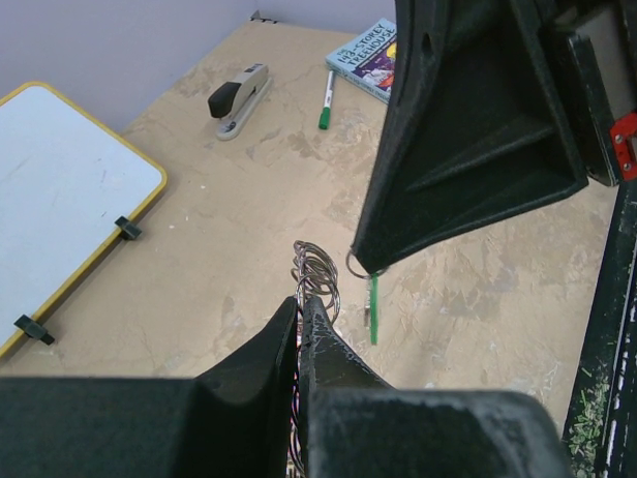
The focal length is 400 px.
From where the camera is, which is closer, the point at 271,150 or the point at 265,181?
the point at 265,181

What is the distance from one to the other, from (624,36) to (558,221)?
388mm

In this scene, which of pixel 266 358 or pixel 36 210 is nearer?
pixel 266 358

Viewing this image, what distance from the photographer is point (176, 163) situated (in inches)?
23.43

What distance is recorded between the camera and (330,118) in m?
0.597

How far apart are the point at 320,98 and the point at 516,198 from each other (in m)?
0.538

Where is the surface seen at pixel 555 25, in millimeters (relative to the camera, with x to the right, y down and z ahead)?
(60, -54, 100)

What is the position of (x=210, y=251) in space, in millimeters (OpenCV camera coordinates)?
(-130, 16, 488)

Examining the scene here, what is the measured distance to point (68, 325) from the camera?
1.509ft

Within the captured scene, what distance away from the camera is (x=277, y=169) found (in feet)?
1.813

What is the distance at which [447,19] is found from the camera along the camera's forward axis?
0.103 m

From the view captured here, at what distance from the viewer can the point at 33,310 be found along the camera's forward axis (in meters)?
0.443

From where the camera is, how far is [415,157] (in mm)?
133

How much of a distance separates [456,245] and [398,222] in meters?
0.316

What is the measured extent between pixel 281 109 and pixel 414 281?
0.361 metres

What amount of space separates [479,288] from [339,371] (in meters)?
0.362

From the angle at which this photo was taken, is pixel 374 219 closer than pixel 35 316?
Yes

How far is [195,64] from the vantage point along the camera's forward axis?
0.755 m

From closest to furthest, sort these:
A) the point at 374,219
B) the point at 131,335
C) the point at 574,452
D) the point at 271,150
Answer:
1. the point at 374,219
2. the point at 574,452
3. the point at 131,335
4. the point at 271,150

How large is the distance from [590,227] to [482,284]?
140 mm

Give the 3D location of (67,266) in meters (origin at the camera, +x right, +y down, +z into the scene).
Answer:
(-0.291, 0.032, 0.468)

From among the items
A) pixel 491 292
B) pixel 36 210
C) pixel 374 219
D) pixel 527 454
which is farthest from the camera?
pixel 36 210

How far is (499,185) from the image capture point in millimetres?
139
